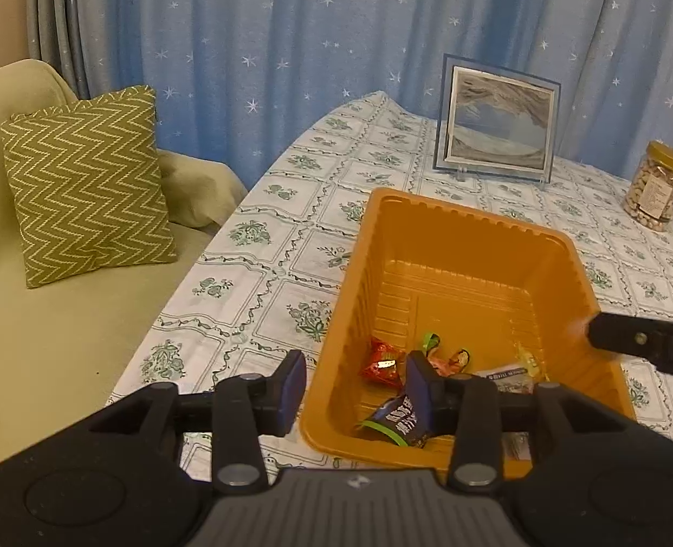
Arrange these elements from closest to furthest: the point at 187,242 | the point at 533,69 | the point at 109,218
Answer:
the point at 533,69
the point at 109,218
the point at 187,242

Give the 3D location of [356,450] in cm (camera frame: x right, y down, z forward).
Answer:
(0.9, 8.9, 18.8)

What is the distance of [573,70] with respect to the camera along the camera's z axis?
0.65 metres

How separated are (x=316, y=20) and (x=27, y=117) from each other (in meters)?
0.71

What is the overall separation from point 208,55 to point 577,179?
2.996 ft

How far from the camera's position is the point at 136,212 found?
79.2cm

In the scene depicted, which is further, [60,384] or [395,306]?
[60,384]

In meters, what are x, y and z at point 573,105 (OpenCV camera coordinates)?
(0.507, -0.360, 0.709)

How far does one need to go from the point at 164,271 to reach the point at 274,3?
0.64 metres

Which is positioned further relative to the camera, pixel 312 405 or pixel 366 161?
pixel 366 161

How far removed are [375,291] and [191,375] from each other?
0.17m

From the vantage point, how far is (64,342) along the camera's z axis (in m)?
0.66

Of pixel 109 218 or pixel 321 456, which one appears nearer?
pixel 321 456

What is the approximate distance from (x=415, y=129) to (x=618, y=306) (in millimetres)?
488

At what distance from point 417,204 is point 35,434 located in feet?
2.29

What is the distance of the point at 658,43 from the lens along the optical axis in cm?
57.5

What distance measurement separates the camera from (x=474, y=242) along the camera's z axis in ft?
1.26

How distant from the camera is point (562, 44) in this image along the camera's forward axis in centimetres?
62.1

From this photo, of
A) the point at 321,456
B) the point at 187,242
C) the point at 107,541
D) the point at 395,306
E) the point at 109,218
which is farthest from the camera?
the point at 187,242

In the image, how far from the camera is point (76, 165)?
69.7cm

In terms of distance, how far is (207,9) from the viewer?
0.81 metres

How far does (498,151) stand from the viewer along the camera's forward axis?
1.881 feet

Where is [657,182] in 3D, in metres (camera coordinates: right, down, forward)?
(0.548, -0.153, 0.519)
